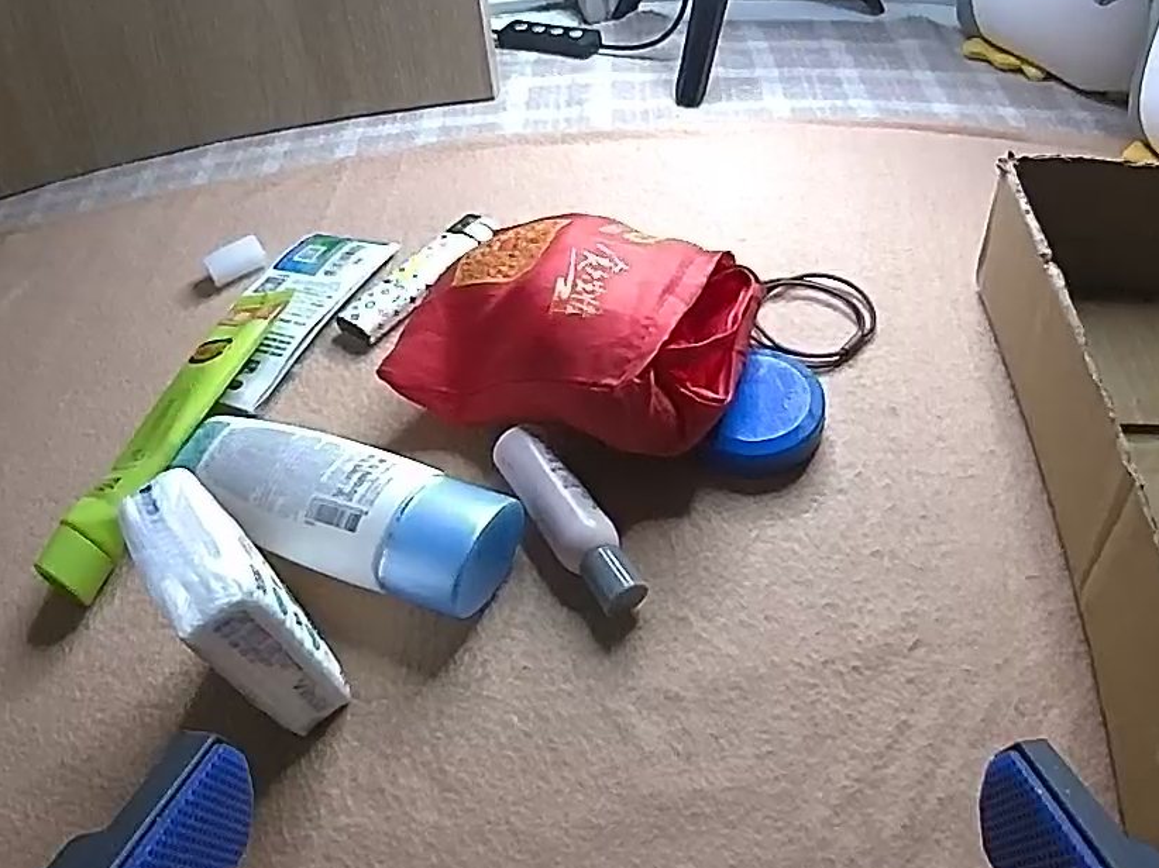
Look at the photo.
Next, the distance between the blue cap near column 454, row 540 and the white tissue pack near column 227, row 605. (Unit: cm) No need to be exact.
8
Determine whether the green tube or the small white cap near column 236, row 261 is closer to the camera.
green tube
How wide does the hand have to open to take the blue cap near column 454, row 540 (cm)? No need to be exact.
4
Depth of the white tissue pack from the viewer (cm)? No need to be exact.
19
